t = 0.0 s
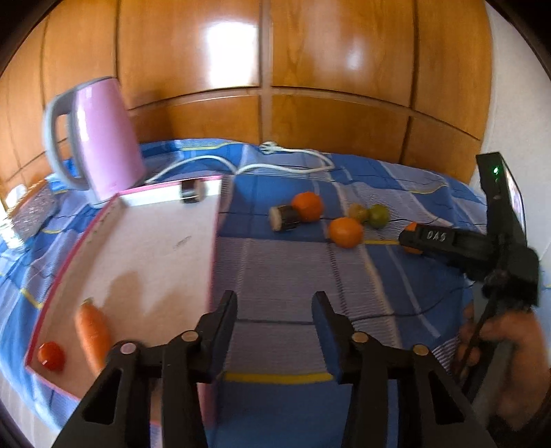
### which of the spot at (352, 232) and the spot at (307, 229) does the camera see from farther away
The spot at (307, 229).

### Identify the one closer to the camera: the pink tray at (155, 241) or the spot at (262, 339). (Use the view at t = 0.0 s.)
It looks like the spot at (262, 339) is nearer.

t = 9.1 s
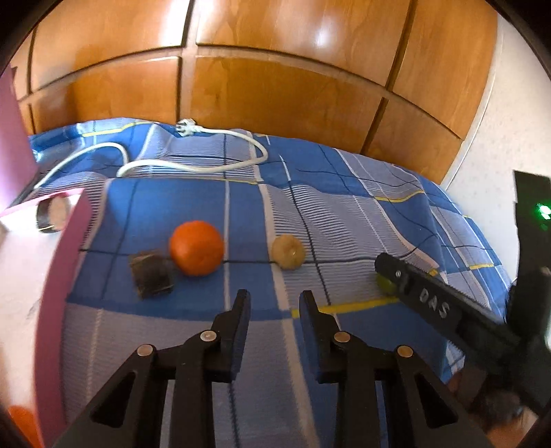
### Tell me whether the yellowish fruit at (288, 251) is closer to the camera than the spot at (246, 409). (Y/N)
N

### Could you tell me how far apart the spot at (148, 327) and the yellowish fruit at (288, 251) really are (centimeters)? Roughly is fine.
My estimate is 12 cm.

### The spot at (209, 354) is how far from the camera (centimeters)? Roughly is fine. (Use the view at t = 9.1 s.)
Around 7 cm.

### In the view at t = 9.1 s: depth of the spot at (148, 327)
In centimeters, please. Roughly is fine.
Its depth is about 11 cm.

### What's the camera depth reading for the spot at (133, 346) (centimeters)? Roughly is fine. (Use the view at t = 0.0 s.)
About 6 cm from the camera.

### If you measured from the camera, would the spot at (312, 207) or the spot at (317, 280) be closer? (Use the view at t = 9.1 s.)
The spot at (317, 280) is closest.

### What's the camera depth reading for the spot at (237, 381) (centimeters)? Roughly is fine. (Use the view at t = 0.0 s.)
Depth: 12 cm.

